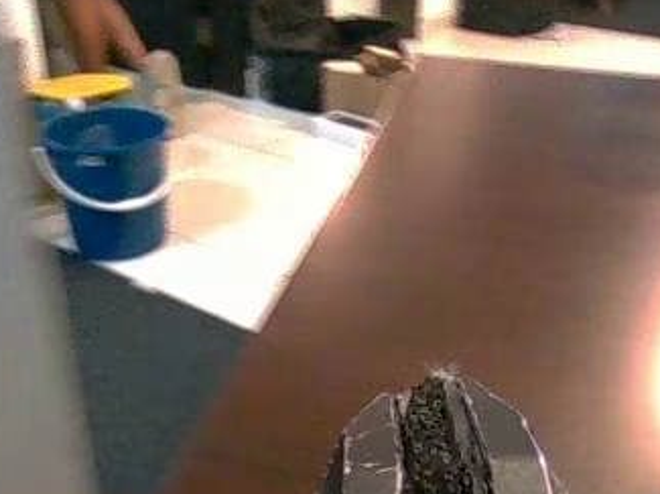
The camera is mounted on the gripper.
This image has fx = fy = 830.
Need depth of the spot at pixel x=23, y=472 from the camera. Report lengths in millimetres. About 269 mm.
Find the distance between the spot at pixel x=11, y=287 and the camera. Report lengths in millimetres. 248 mm.
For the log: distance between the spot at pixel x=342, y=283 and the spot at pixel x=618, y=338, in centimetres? It's about 13.6 cm.
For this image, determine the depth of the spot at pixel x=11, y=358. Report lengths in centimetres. 25.4 cm, roughly.
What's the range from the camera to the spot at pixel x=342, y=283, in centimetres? Estimated at 42.5 cm.
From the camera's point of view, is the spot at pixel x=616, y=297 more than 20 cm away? Yep.
